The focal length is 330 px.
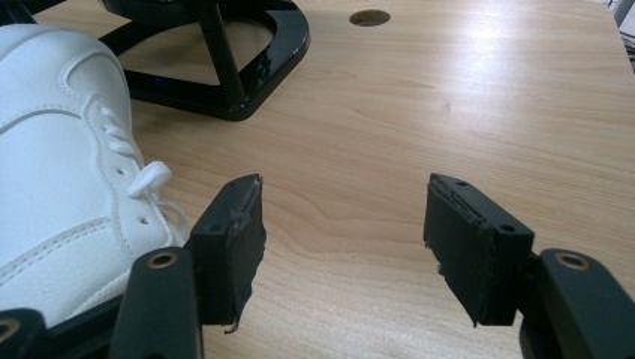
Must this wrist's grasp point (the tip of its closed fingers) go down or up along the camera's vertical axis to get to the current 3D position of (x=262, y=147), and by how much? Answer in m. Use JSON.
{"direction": "up", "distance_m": 0.031}

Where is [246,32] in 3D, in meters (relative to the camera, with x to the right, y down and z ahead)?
(-0.086, -0.180, 0.398)

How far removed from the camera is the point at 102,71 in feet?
0.652

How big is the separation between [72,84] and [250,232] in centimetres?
15.1

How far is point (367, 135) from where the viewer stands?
0.251m

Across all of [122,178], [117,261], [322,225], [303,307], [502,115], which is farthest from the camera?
[502,115]

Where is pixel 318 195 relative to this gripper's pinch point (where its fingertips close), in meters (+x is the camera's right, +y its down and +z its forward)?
(-0.008, 0.004, 0.104)

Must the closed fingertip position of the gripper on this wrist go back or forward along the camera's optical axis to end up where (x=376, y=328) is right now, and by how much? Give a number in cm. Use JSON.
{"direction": "forward", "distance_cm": 4.6}

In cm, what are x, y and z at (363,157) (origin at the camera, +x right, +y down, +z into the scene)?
(3.3, -1.5, 23.5)

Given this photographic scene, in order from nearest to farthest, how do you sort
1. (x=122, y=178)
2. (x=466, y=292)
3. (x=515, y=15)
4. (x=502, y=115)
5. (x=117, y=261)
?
1. (x=466, y=292)
2. (x=117, y=261)
3. (x=122, y=178)
4. (x=502, y=115)
5. (x=515, y=15)

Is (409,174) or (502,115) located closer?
(409,174)

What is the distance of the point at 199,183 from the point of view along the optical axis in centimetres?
23.5

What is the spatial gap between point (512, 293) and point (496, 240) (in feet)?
0.044

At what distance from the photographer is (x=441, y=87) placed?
0.282 metres

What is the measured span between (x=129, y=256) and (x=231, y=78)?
7.01 inches

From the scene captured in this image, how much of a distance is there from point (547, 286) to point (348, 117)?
22.2 cm

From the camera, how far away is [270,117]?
279 mm

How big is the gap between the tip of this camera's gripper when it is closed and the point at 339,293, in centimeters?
8.0

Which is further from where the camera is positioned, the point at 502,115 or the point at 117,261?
the point at 502,115

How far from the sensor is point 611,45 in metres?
0.298

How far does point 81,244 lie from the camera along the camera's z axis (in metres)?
0.111

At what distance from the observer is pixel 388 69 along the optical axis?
12.19 inches

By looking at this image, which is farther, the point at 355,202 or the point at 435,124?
the point at 435,124

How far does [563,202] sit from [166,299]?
222 mm

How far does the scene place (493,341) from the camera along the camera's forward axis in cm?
14.9

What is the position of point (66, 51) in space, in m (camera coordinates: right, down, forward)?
(-0.141, -0.072, 0.182)

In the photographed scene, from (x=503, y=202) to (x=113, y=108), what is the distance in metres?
0.237
